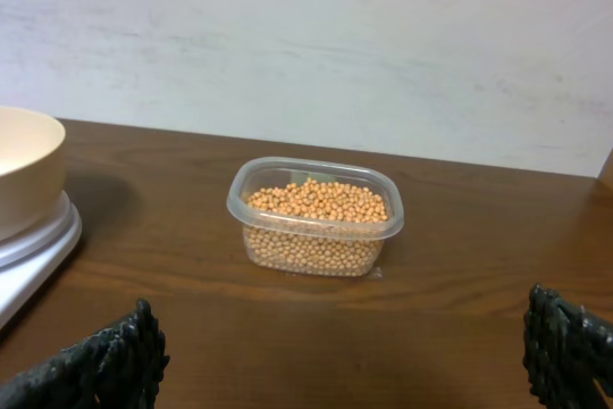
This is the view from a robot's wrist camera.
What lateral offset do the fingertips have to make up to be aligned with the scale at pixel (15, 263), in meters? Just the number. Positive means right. -0.246
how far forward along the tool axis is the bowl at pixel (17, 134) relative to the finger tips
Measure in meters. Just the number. 0.255
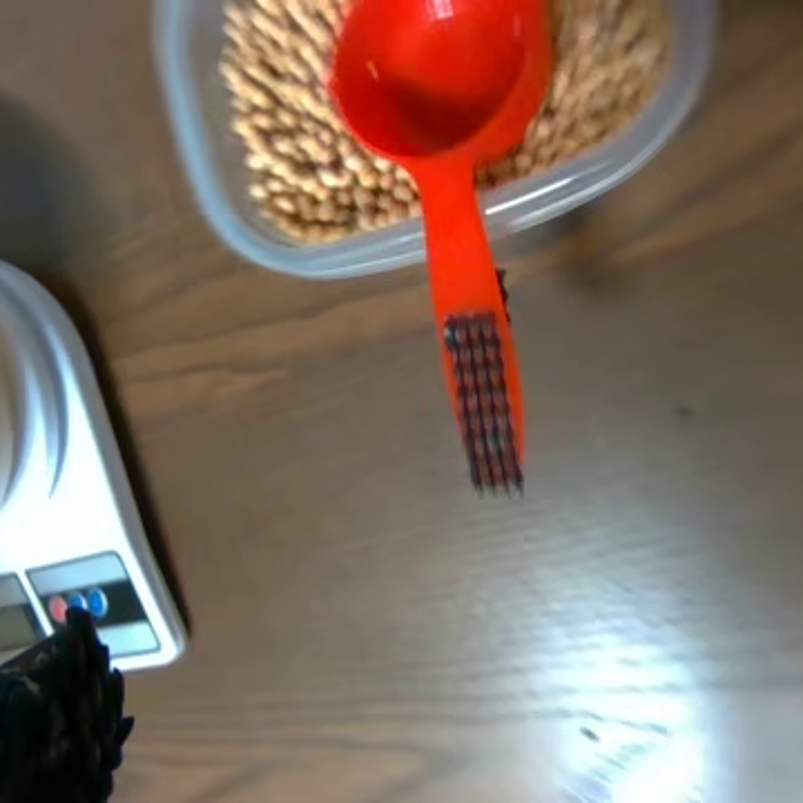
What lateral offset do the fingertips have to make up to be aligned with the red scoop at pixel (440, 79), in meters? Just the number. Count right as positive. -0.003
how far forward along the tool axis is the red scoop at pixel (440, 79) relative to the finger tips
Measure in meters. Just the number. 0.171
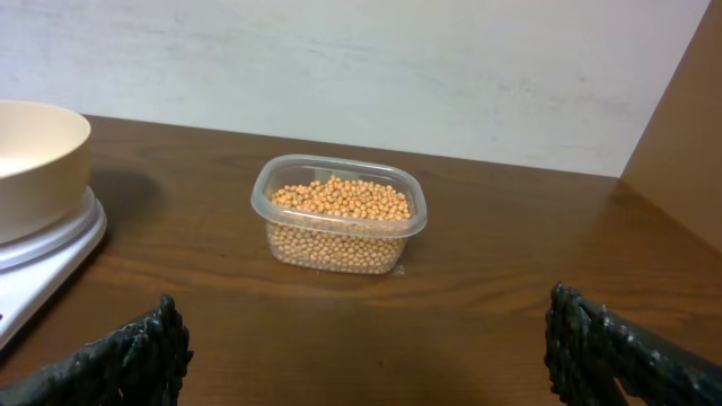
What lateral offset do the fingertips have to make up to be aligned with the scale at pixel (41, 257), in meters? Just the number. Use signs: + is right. -0.246
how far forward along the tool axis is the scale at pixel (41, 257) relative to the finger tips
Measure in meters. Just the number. 0.163
